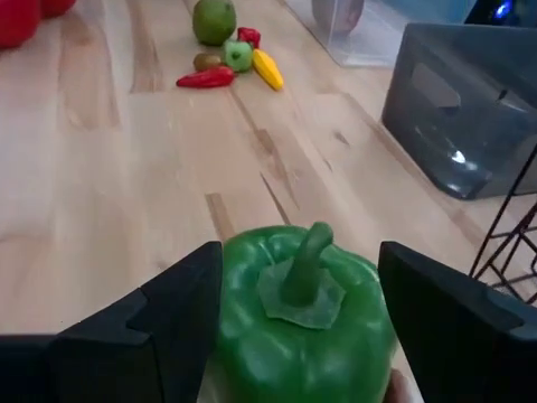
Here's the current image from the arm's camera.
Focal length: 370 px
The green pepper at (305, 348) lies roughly 25 mm from the fingertips.
